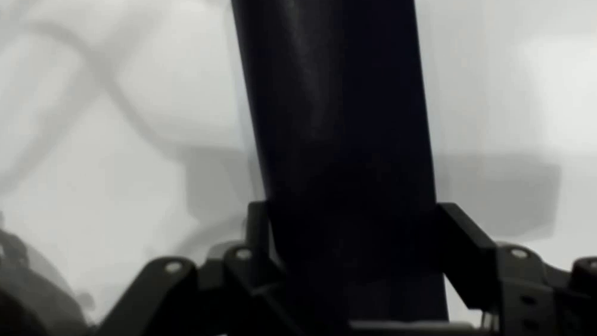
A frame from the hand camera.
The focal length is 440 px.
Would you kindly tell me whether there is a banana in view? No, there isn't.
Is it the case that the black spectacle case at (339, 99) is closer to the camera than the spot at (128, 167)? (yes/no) yes
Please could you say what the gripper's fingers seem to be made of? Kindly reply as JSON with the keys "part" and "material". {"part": "gripper fingers", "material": "probably plastic or metal, with screws"}
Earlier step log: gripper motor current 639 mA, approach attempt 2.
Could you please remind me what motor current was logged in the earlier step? The logged gripper motor current was 639 mA.
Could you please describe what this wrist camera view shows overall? A long, dark object with straight sides runs down from the top of the view to between the gripper's two black fingers. Behind it is a pale, plain surface with soft grey shadows or reflections on it.
